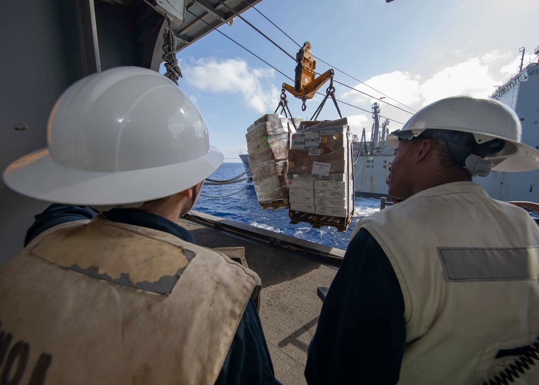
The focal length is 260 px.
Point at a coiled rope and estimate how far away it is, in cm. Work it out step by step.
Location: (170, 55)
Edges: (167, 18), (174, 82)
Span in the image = √((174 - 167)² + (82 - 18)²) = 64 px
Physical span ≈ 55.0 cm
Distance from the camera = focal length · physical span / span in the image = 260 · 55.0 / 64 = 223.4 cm
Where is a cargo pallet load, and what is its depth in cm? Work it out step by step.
Location: (322, 174)
Edges: (320, 122), (320, 226)
Span in the image = 226 - 122 = 104 px
Physical span ≈ 166.9 cm
Distance from the camera = focal length · physical span / span in the image = 260 · 166.9 / 104 = 417.2 cm
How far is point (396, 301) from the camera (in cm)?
146.6
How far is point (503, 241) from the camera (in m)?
1.52
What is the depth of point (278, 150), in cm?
468.0
